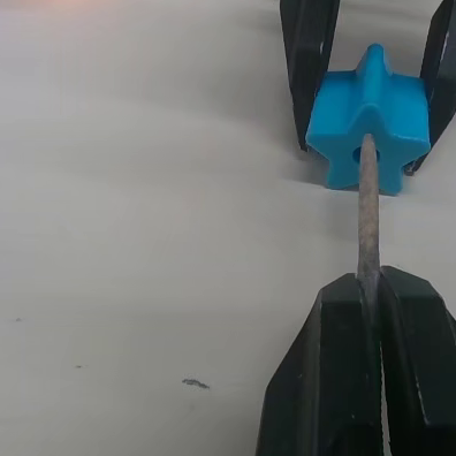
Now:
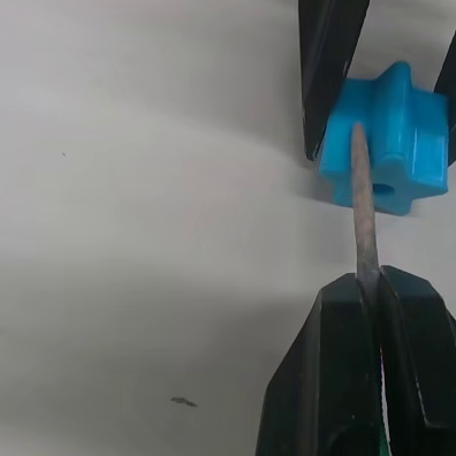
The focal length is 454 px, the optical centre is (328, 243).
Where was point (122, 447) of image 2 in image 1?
[130, 431]
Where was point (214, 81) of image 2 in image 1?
[227, 109]
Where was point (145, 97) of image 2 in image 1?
[166, 125]
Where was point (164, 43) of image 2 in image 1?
[183, 86]
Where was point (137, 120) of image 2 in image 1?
[158, 142]
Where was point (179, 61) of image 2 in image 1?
[196, 97]
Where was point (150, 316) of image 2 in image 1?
[163, 302]
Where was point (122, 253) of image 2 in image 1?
[139, 249]
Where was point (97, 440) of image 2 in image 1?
[104, 424]
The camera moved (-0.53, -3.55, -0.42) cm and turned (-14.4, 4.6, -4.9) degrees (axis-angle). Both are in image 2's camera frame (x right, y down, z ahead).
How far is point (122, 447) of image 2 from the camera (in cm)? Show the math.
Same point in image 1: (130, 431)
Lens distortion: small
Without the rotation = (130, 431) rotated by (14.4, -4.6, 4.9) degrees = (89, 294)
Shift in y = 294 − 447 = -153 px
Pixels from centre = 294 − 243 = 51 px
Depth = (focal length × move down − pixels from centre × move ahead) / shift = (454 × (-3.55) − 51 × (-0.42)) / (-153) = (-1611.7 − (-21.42)) / (-153) = -1590.28 / (-153) = 10.4 cm
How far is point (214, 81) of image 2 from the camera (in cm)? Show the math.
Same point in image 1: (227, 109)
Lens distortion: small
Without the rotation = (227, 109) rotated by (14.4, -4.6, 4.9) degrees = (192, -44)
Shift in y = -44 − 81 = -125 px
Pixels from centre = -44 − 243 = -287 px
Depth = (focal length × move down − pixels from centre × move ahead) / shift = (454 × (-3.55) − (-287) × (-0.42)) / (-125) = (-1611.7 − 120.54) / (-125) = -1732.24 / (-125) = 13.9 cm
